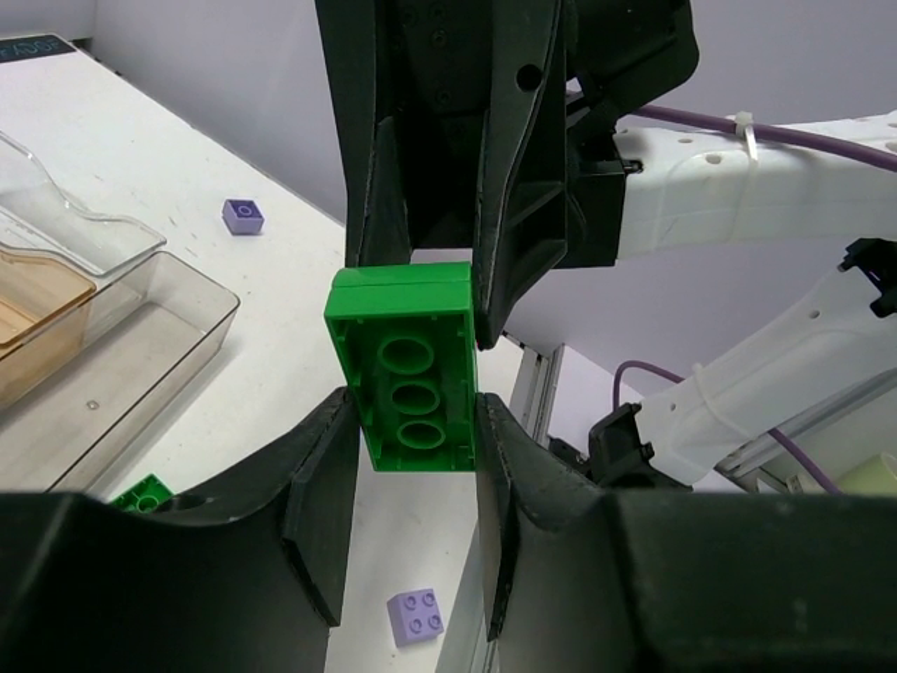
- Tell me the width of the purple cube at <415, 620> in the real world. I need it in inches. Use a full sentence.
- To fit around the purple cube at <415, 620>, the fingers should spread 1.4 in.
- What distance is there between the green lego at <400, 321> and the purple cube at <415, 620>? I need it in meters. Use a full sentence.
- The vector from the green lego at <400, 321> to the purple cube at <415, 620> has a length of 0.348 m.
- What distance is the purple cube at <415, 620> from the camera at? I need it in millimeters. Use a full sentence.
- The z-distance from the camera to the purple cube at <415, 620> is 403 mm.
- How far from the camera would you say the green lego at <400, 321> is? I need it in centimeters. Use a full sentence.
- The range from the camera to the green lego at <400, 321> is 12.6 cm.
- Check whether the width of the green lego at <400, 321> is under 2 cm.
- no
